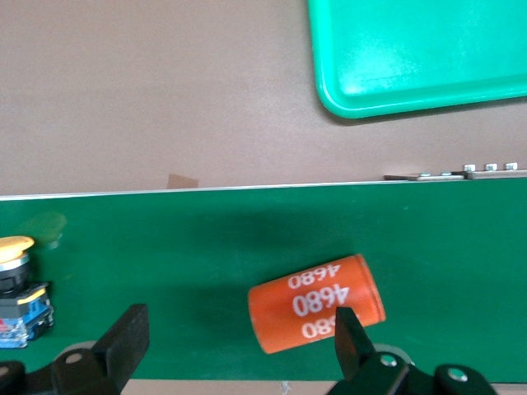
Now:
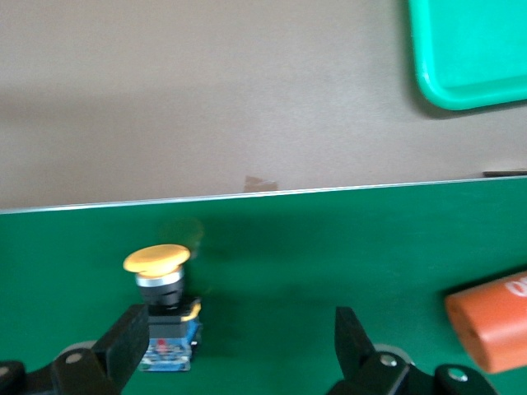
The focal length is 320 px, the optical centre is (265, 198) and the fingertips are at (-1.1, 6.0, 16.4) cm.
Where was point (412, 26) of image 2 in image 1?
[313, 40]
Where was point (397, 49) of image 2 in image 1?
[307, 60]
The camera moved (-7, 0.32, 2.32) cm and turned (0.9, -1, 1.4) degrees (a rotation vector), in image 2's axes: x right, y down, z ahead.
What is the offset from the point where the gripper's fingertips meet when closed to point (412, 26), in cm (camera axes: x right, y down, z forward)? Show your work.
Match in image 1: (313, 40)
Lens distortion: small
Without the rotation = (313, 40) rotated by (-0.9, 1, -1.4) degrees = (315, 45)
Parallax in x = 315 - 412 = -97 px
Pixels from centre = 315 - 265 = 50 px
Depth = (focal length × move right - pixels from centre × move ahead) / parallax = (320 × (-7) - 50 × 2.32) / (-97) = (-2240 - 116) / (-97) = -2356 / (-97) = 24.3 cm
Right of the camera ≈ 11.4 cm
Down from the camera ≈ -13.3 cm
Offset = (right, down, depth) - fingertips = (11.4, -13.3, 24.3) - (-1.1, 6.0, 16.4) = (12.5, -19.3, 7.9) cm
Between the fingers? no
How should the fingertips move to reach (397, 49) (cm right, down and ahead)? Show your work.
Match in image 1: (307, 60)
Lens distortion: small
Without the rotation = (307, 60) rotated by (-0.9, 1, -1.4) degrees = (309, 65)
Parallax in x = 309 - 397 = -88 px
Pixels from centre = 309 - 265 = 44 px
Depth = (focal length × move right - pixels from centre × move ahead) / parallax = (320 × (-7) - 44 × 2.32) / (-88) = (-2240 - 102.08) / (-88) = -2342.08 / (-88) = 26.6 cm
Right of the camera ≈ 11.1 cm
Down from the camera ≈ -12.6 cm
Offset = (right, down, depth) - fingertips = (11.1, -12.6, 26.6) - (-1.1, 6.0, 16.4) = (12.2, -18.6, 10.2) cm
Between the fingers? no
